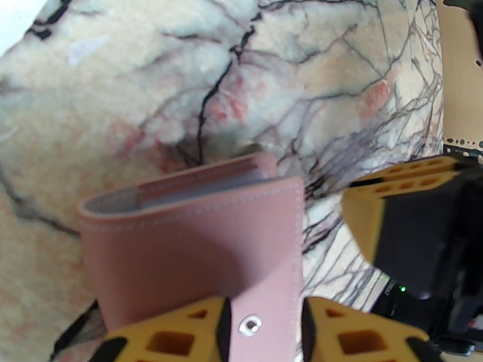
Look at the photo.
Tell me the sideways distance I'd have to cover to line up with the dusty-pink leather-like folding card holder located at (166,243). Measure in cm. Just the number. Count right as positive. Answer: -2.0
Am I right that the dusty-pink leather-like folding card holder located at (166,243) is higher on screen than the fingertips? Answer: yes
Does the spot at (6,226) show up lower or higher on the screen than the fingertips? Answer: higher
